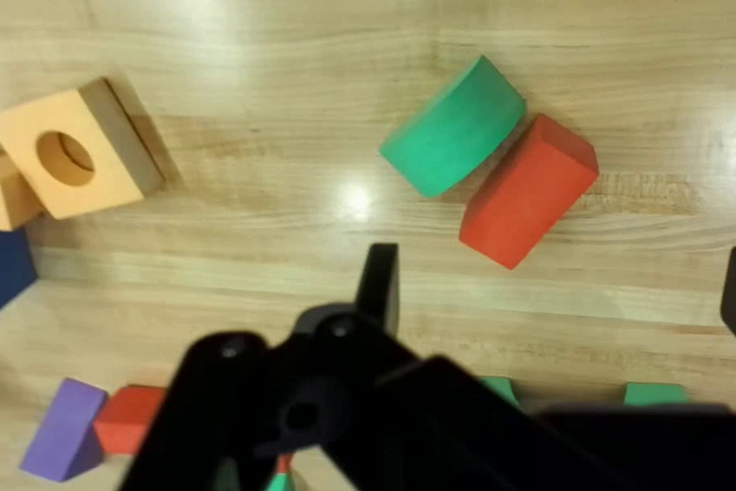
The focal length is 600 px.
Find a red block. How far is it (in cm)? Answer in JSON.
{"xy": [527, 195], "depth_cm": 31.1}
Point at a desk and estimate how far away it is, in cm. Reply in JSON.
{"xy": [274, 12], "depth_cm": 32.2}
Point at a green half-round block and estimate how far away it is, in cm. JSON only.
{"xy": [454, 129], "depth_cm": 29.8}
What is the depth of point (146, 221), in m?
0.399
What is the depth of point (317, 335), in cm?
11.1
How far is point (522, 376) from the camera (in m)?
0.424
